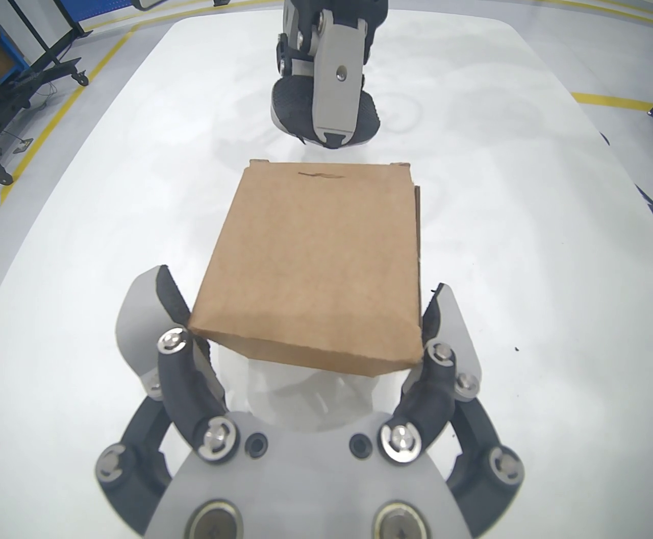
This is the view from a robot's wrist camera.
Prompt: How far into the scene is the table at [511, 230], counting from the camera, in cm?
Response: 19.0

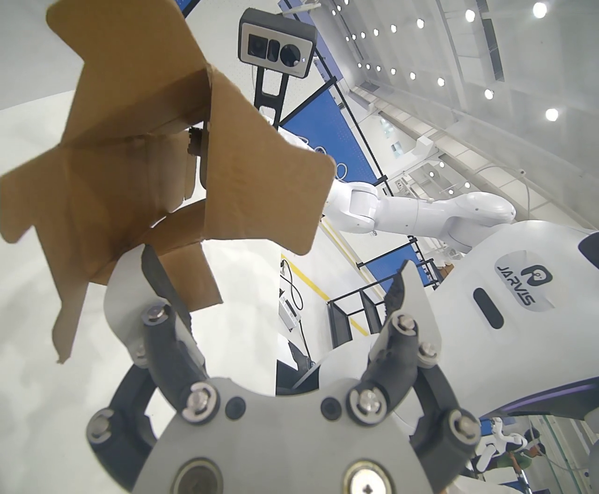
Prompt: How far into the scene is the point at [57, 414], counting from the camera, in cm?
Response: 18.2

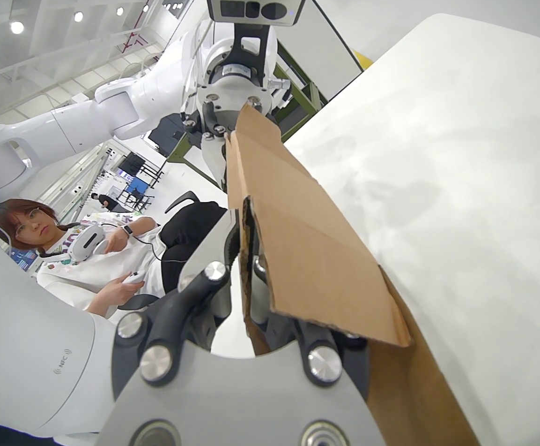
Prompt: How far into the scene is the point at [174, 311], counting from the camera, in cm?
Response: 6.8

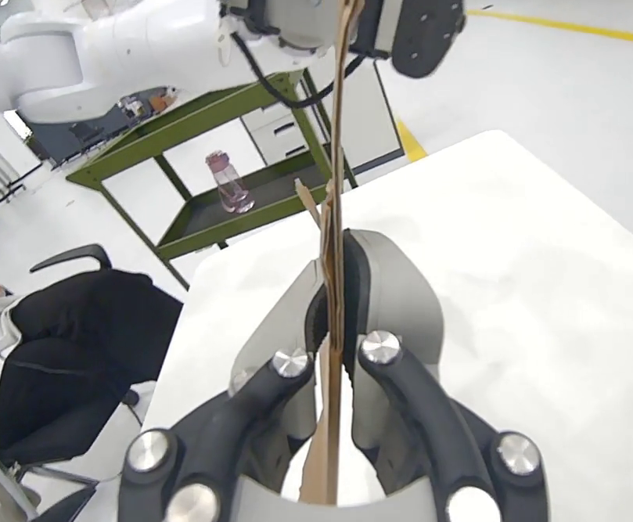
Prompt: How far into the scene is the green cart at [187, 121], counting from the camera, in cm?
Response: 93.1

